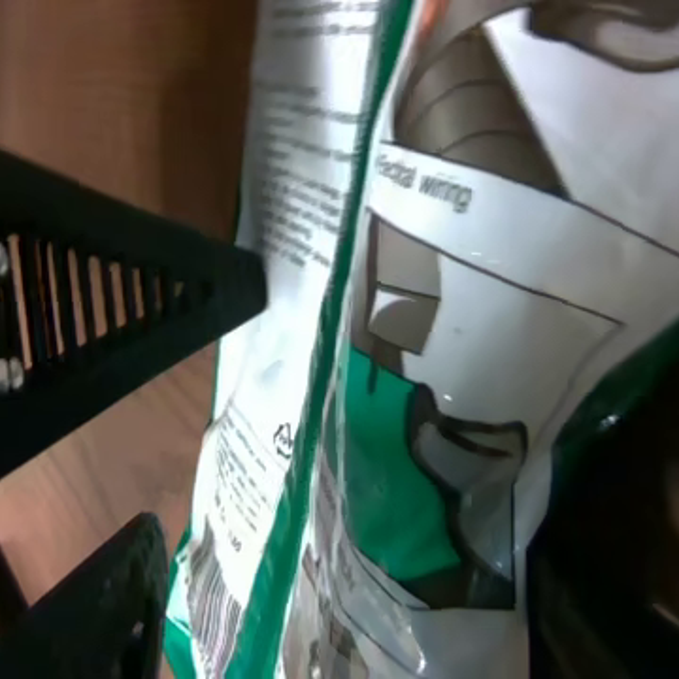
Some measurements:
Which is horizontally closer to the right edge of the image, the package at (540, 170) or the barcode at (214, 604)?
the package
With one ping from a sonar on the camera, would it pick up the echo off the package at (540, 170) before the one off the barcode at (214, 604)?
yes
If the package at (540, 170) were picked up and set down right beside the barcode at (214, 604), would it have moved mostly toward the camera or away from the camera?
away from the camera
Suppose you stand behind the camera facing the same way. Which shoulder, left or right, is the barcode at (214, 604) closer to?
left
